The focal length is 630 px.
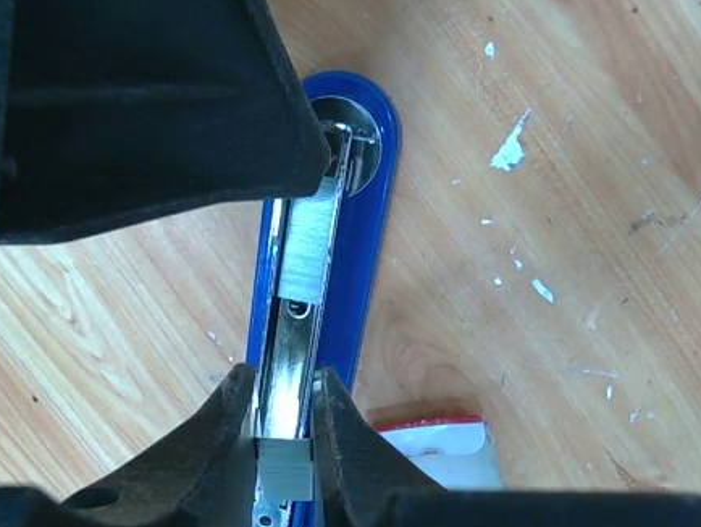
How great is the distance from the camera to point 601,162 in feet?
0.597

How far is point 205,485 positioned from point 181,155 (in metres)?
0.065

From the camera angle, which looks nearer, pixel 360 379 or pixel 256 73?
pixel 256 73

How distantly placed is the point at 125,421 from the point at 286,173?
12.4 centimetres

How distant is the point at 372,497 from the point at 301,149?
83 mm

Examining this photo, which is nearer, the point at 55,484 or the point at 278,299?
the point at 278,299

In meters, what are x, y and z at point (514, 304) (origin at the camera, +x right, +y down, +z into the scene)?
(0.049, 0.013, 0.192)

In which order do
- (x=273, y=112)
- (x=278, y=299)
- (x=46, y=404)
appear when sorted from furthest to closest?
(x=46, y=404)
(x=278, y=299)
(x=273, y=112)

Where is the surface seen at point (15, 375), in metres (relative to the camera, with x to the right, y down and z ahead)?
(-0.119, 0.040, 0.214)

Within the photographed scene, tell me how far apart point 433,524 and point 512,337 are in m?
0.168

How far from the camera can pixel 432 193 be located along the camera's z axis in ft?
0.618

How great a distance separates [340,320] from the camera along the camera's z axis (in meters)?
0.193

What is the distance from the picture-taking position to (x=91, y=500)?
0.069 metres

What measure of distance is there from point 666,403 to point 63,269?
19.6cm

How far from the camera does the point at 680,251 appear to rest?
0.605ft

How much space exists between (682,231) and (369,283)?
0.090 meters

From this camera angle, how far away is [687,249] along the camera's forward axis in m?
0.184

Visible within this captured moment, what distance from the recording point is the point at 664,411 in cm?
19.3

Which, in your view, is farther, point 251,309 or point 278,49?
point 251,309

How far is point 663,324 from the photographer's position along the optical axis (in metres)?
0.189

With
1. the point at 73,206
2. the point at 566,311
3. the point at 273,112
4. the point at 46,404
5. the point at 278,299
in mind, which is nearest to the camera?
the point at 73,206

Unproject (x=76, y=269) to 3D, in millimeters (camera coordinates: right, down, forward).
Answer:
(-91, 2, 204)

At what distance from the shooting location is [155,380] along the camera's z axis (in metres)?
0.209
